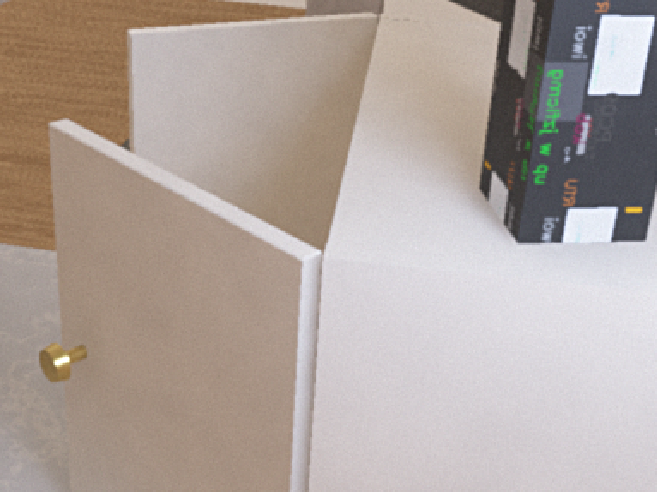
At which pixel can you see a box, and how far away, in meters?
[596, 24], 0.484 meters

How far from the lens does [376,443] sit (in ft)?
1.834

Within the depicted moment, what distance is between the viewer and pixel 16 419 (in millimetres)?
897

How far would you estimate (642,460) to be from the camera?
54.5cm

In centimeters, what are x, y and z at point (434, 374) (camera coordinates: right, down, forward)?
(5.6, 6.7, 53.5)

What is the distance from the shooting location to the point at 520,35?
52.1 cm

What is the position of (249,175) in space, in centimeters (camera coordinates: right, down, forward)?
(-7.5, -6.7, 95.7)

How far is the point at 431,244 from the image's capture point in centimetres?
53.1

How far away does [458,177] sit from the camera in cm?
61.2

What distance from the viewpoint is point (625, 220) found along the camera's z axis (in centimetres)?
54.0

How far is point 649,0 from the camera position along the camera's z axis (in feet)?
1.584
